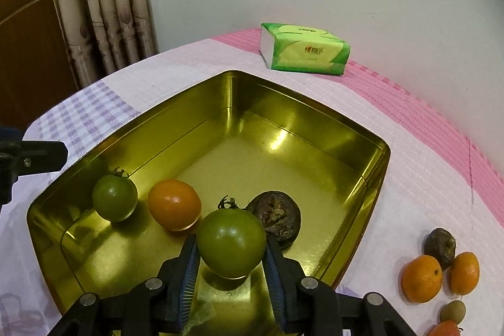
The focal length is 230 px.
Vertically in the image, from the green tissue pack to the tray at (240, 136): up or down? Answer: down
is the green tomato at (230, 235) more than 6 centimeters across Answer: Nope.
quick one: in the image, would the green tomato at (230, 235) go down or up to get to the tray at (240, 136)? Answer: up
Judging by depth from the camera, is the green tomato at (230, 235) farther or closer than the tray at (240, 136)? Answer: closer
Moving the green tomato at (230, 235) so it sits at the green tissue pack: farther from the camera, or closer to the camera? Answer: farther
